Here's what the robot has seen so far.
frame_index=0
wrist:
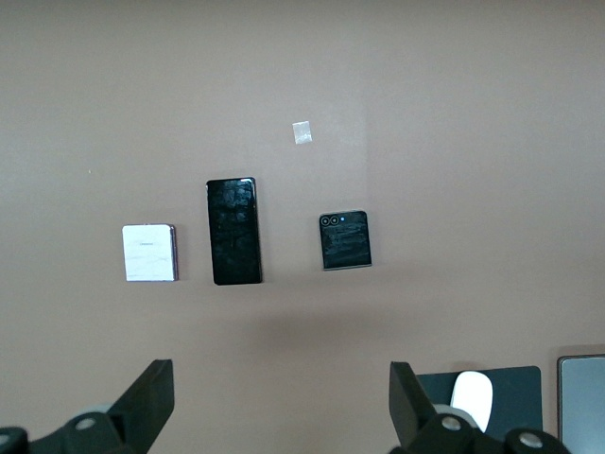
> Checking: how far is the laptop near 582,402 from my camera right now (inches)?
21.6 in
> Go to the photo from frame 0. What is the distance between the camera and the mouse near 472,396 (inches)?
21.3 in
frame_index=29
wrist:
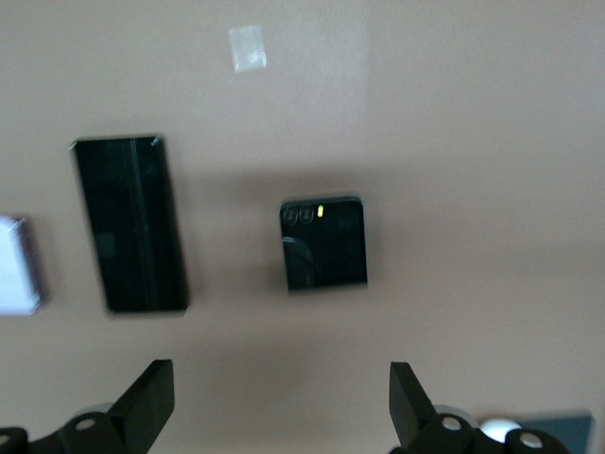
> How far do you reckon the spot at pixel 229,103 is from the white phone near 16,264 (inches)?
9.2 in
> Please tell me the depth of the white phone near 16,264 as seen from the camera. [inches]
12.5 in
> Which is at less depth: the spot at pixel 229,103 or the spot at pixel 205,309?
the spot at pixel 229,103
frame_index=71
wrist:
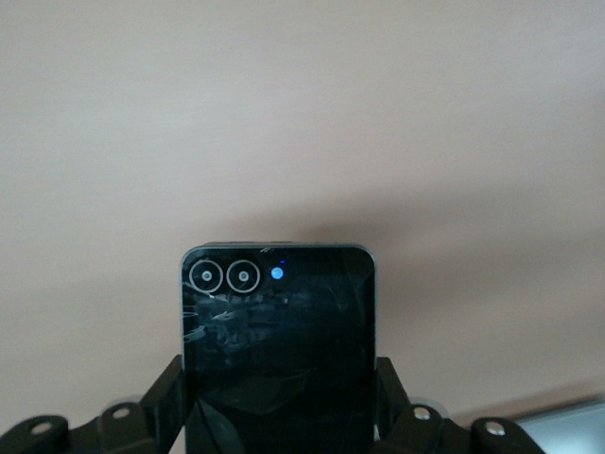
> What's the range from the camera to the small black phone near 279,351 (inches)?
5.4 in
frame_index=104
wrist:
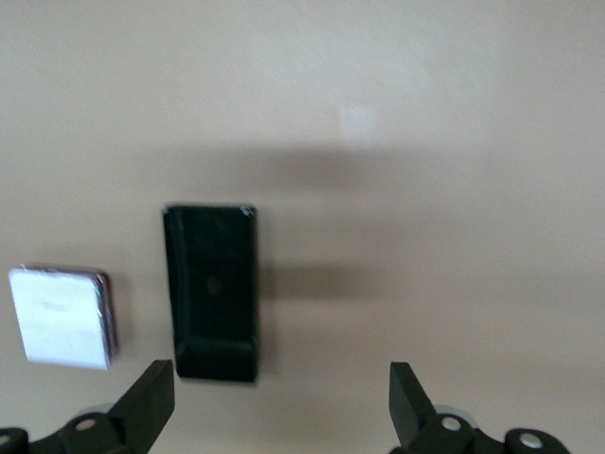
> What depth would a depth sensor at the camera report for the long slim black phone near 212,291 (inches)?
11.4 in
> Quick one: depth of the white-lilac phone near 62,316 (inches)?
12.0 in
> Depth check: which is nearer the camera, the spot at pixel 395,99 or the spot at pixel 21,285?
the spot at pixel 395,99
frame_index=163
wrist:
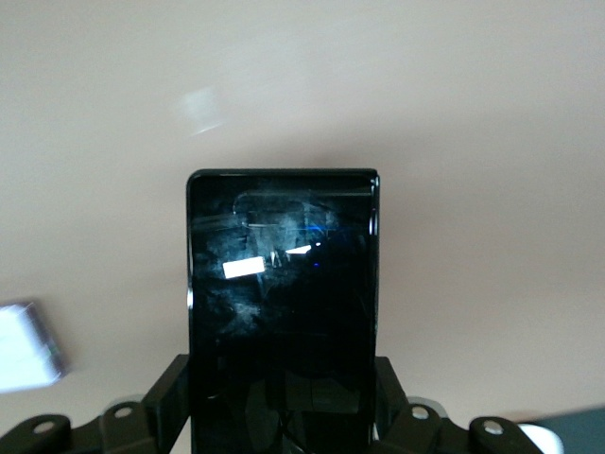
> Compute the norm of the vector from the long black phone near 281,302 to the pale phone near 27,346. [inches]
13.2 in
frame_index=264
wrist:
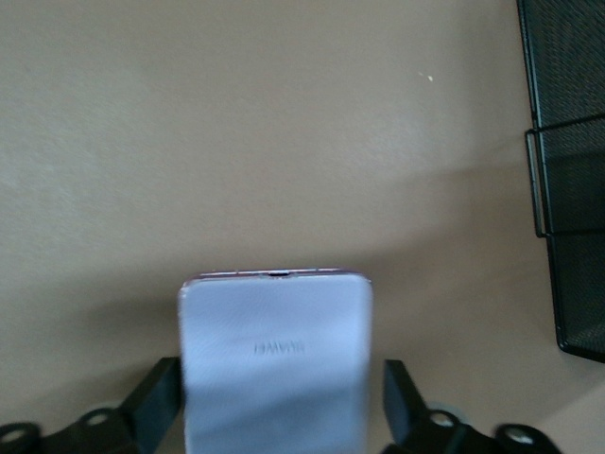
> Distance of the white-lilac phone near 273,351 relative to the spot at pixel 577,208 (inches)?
10.8 in
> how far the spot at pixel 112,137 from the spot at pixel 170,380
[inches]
4.5 in
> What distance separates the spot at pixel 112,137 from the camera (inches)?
6.8 in
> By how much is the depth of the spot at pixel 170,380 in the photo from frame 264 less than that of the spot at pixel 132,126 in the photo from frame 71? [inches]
4.4 in
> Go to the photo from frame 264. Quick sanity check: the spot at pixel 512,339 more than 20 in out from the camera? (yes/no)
no
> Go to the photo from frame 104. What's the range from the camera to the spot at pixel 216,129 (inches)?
10.5 in
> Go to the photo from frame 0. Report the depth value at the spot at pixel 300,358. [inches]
22.2 in
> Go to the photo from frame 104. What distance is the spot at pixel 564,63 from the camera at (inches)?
9.4 in
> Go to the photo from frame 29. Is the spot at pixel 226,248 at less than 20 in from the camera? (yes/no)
yes
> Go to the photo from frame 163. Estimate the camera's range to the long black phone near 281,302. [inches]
5.2 in
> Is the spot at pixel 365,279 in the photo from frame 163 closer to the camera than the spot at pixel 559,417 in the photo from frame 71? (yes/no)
yes
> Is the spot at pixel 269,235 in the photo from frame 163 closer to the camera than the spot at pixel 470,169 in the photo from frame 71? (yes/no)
yes
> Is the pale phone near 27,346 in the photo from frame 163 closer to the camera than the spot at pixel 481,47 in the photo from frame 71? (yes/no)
no
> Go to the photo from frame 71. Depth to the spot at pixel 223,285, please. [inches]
5.4 in
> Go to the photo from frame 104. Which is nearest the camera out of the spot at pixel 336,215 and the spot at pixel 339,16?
the spot at pixel 339,16
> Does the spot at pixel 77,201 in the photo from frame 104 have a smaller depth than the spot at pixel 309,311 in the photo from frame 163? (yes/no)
no
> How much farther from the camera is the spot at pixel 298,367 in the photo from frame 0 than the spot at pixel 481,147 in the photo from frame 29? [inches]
10.0 in
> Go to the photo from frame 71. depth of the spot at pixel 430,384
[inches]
12.2 in
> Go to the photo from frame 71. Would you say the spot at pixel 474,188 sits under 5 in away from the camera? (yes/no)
no
